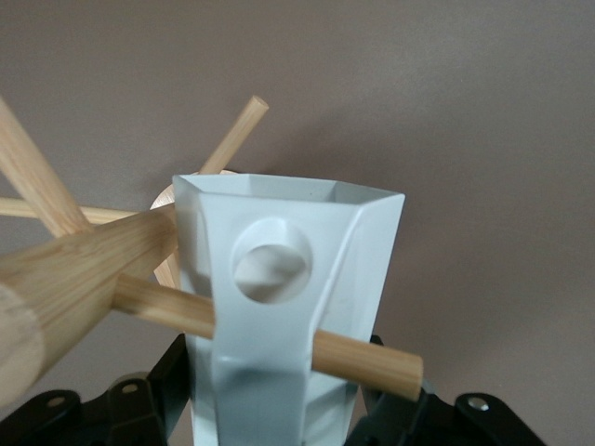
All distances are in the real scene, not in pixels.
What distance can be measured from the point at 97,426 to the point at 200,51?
31.3cm

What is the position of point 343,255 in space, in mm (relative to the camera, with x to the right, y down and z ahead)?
(12, 8, 98)

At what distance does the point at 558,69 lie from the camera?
1.232 feet

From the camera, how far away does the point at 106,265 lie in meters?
0.091

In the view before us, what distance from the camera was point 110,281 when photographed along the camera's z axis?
9.0cm

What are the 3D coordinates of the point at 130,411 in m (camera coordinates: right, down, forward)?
(-0.047, 0.051, 0.099)

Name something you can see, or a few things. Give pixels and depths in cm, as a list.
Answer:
- cup (279, 307): 9.4 cm
- thick post (66, 283): 7.3 cm

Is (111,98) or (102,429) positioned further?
(111,98)

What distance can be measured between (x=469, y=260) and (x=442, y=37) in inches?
9.11

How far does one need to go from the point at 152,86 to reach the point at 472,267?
371mm

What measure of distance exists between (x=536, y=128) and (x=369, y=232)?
0.377 meters

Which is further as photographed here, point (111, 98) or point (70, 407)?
point (111, 98)

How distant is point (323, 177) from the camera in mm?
358

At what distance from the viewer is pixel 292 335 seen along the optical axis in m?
0.093

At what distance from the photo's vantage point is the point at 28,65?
30.8 centimetres

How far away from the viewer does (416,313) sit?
38.9 cm

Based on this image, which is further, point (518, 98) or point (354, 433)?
point (518, 98)

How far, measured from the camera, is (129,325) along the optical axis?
34.9cm
